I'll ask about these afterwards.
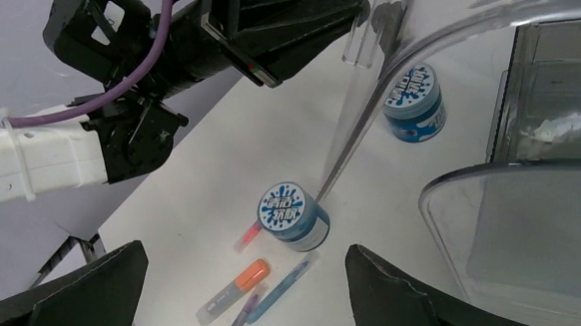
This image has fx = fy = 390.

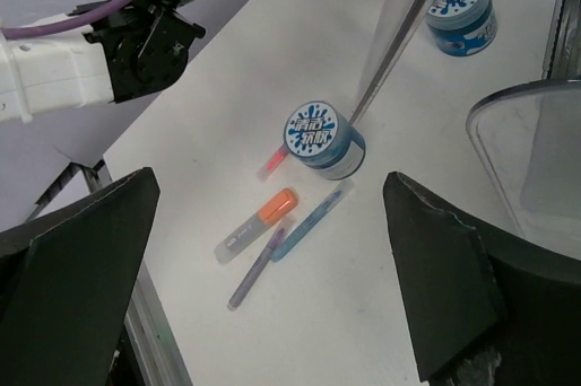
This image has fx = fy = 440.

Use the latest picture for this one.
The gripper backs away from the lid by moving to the left.
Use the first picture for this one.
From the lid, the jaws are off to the left as seen in the photo.
